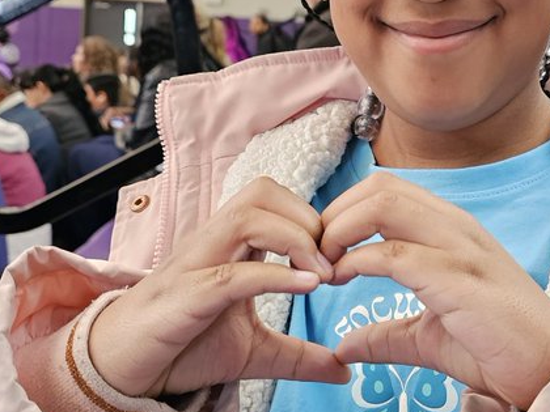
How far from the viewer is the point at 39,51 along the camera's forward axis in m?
8.81

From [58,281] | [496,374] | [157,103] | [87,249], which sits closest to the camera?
[496,374]

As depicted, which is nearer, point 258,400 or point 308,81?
point 258,400

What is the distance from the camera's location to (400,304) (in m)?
0.91

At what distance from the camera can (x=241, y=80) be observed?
107 cm

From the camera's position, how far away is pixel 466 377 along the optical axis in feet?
2.18

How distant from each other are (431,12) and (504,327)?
310mm

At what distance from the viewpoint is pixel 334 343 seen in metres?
0.92

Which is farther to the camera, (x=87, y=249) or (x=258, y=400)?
(x=87, y=249)

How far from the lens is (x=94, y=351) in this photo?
0.72m

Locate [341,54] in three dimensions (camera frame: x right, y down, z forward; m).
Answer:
(0.07, -0.17, 1.05)

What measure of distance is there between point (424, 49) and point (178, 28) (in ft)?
4.66

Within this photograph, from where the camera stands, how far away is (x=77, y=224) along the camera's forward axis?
14.1 feet

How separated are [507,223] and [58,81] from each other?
16.3 ft

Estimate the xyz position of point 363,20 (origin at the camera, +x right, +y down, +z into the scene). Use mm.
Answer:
(78, -165, 855)

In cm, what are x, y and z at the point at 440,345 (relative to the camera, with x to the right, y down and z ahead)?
(12, 10, 68)

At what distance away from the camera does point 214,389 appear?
76 cm

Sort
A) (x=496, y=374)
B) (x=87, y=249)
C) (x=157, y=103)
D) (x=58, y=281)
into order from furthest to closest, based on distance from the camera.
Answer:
(x=87, y=249) → (x=157, y=103) → (x=58, y=281) → (x=496, y=374)

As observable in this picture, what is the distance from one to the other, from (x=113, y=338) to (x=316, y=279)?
152mm

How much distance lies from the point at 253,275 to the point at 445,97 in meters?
0.28

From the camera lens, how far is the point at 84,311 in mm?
755

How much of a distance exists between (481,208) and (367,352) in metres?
0.26
